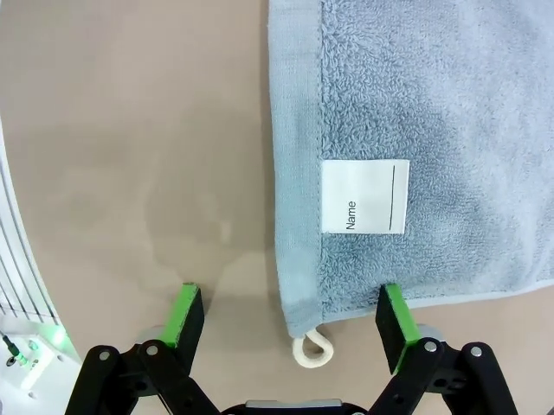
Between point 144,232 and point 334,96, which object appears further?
point 144,232

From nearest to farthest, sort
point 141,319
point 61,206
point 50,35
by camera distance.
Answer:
point 50,35 → point 61,206 → point 141,319

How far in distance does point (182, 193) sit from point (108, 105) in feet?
0.155

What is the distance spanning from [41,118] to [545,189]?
25.1cm

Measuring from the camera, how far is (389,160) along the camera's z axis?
0.118 meters

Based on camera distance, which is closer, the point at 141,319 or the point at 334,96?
the point at 334,96

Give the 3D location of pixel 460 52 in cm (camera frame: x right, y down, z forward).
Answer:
(7.4, -6.6, 10.0)

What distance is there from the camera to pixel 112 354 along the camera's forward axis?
0.293 ft

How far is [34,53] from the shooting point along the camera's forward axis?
9.2 centimetres

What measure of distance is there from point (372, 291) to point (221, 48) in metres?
0.124

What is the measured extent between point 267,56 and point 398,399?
11.9 cm

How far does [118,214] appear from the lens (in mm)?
124

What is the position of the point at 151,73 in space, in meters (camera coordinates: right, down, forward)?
(-0.047, -0.052, 0.102)

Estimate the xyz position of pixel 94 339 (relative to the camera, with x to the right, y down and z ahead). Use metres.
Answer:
(-0.110, 0.075, 0.156)

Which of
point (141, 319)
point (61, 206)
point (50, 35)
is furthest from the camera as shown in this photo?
point (141, 319)

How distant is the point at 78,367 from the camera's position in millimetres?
341

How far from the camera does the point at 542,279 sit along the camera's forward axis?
0.496ft

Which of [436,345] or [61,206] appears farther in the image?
[61,206]

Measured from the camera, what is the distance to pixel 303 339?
0.154 m

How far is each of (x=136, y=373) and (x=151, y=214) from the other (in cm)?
6.5

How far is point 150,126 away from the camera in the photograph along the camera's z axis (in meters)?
0.110

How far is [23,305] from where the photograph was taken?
0.324 meters

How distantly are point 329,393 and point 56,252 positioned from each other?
181 mm
